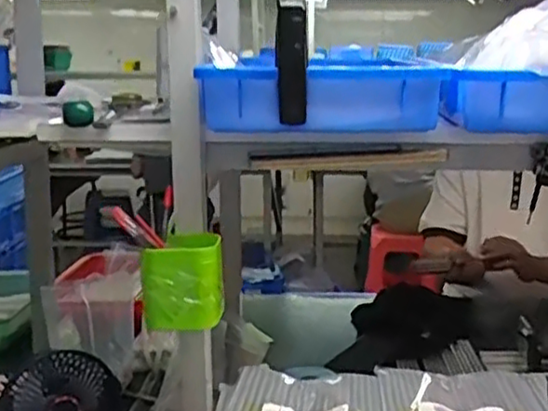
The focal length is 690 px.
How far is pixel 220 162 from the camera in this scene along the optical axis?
29.38 inches

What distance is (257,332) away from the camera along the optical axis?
1.32m

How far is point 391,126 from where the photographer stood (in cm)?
67.0

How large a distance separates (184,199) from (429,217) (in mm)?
1086

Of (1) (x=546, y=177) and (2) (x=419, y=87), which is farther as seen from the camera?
(1) (x=546, y=177)

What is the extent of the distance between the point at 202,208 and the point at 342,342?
667mm

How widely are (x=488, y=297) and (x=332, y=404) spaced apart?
86.1 cm

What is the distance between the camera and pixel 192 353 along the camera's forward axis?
0.76 metres

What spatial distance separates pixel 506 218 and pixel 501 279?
0.18 m

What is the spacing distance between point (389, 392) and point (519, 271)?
78.1 cm

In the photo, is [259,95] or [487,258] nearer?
[259,95]

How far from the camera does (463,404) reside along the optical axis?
2.430 feet

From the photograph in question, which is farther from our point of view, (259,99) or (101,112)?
(101,112)

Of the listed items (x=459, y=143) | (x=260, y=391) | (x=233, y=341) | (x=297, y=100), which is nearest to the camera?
(x=297, y=100)

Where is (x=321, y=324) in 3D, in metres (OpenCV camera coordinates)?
(0.092, 0.229, 1.332)

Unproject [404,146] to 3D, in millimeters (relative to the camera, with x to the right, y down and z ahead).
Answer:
(132, -60, 697)

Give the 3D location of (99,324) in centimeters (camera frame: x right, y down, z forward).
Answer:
(-27.8, 19.0, 111.5)

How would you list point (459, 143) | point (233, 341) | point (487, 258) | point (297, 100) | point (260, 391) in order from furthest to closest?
1. point (487, 258)
2. point (233, 341)
3. point (260, 391)
4. point (459, 143)
5. point (297, 100)

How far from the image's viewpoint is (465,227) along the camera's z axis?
1.65 meters

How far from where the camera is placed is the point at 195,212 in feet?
2.35

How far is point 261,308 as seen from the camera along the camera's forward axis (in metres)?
1.35

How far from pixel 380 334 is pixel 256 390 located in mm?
533

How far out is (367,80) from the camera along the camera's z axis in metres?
0.63
